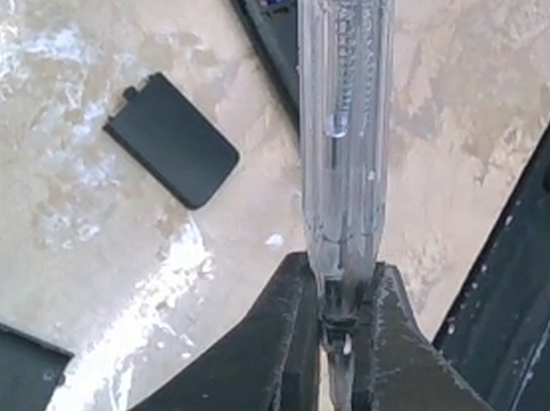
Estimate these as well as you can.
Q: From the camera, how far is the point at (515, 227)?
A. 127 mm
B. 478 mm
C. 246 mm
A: B
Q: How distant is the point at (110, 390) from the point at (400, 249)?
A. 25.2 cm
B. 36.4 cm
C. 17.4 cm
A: C
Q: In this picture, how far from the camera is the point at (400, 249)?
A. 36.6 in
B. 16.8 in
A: B
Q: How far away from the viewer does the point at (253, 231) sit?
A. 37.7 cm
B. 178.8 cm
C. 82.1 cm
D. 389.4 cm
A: A
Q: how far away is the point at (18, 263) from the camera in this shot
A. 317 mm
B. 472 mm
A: A
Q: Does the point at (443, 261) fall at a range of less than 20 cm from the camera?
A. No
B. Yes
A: A
